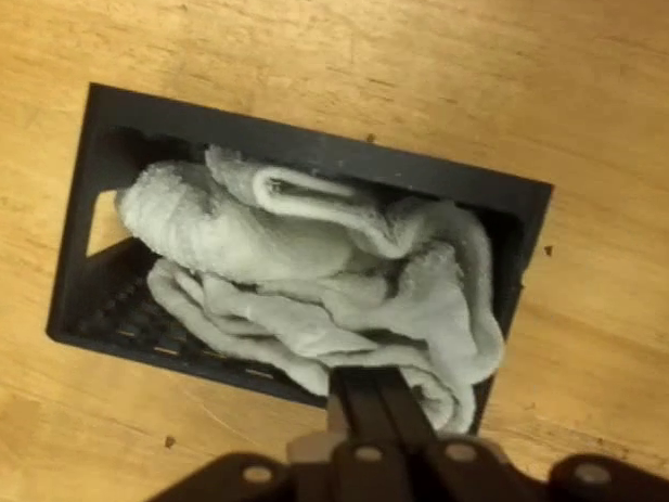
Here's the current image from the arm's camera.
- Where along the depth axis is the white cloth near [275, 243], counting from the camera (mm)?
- 265 millimeters
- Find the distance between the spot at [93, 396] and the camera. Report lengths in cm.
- 36.9 centimeters
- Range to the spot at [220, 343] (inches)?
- 9.9 inches
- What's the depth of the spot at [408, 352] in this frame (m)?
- 0.223 meters
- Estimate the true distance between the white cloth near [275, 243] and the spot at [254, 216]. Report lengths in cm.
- 1.2 centimeters
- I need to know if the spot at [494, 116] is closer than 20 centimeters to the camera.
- no
